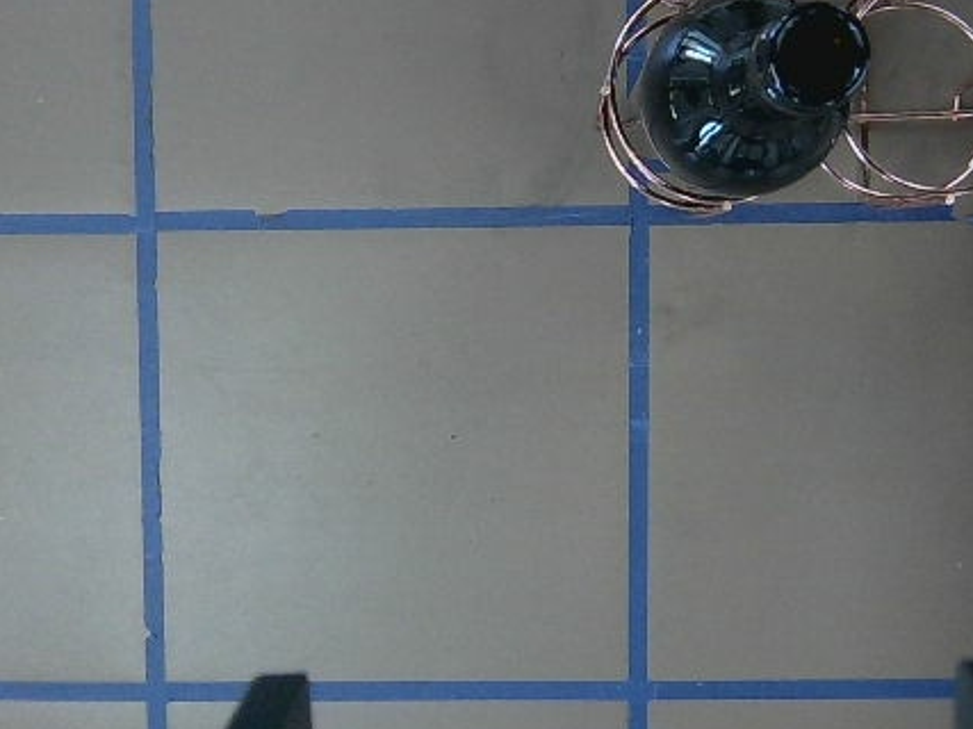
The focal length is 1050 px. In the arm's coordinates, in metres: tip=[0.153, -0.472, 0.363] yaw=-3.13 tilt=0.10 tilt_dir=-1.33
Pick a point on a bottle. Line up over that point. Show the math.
Bottle: at (753, 76)
Going straight down, the gripper lands at: (593, 423)
Gap right in the image: about 0.041 m
Gap up in the image: about 0.120 m
Image right, in the arm's axes = (cos(yaw), sin(yaw)) = (cos(-3.13), sin(-3.13)) = (-1.000, -0.012)
Image up, in the arm's axes = (-sin(yaw), cos(yaw)) = (0.012, -1.000)
Move = gap right * image right + gap up * image up = 0.041 * (-1.000, -0.012) + 0.120 * (0.012, -1.000) = (-0.040, -0.120) m
Target = tip + move = (0.153, -0.472) + (-0.040, -0.120) = (0.113, -0.592) m
Distance to move = sqrt((-0.040)^2 + (-0.120)^2) = 0.126 m
Lined up to begin with (within 0.02 m)? 0.126 >= 0.02, so no
